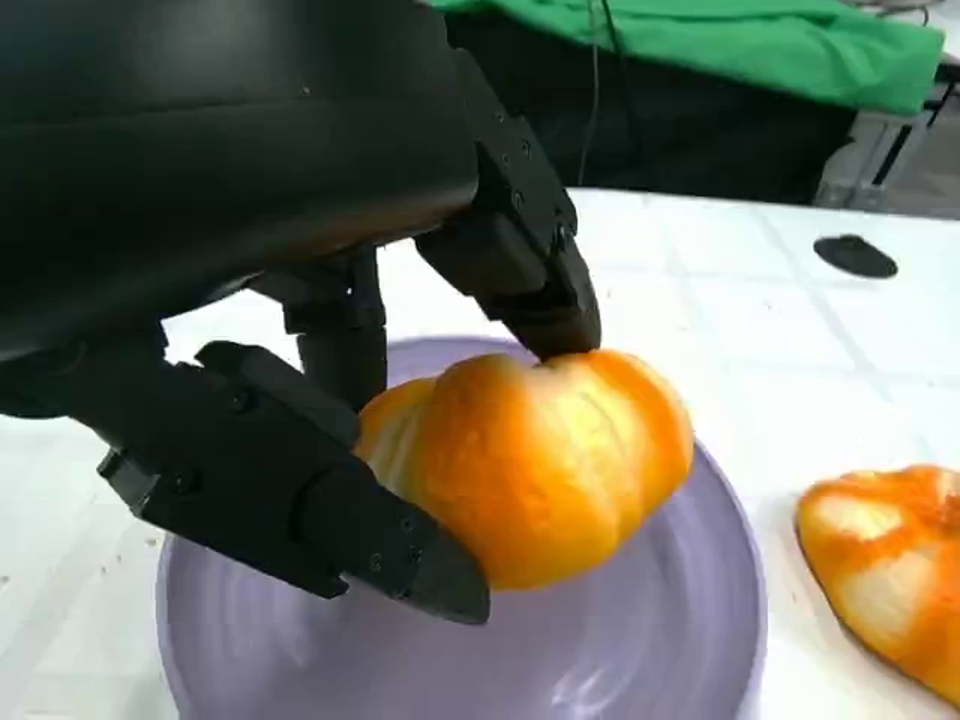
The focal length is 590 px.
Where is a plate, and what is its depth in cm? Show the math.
Position in the image: (654, 636)
Endpoints: (168, 676), (761, 575)
Apparent span = sqrt((761 - 168)^2 + (676 - 575)^2) = 602 px
Real span: about 17.9 cm
Depth = focal length * real span / apparent span = 590 * 17.9 / 602 = 17.5 cm
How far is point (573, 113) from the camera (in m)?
0.617
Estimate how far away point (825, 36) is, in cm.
57.8
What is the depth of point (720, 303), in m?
0.369
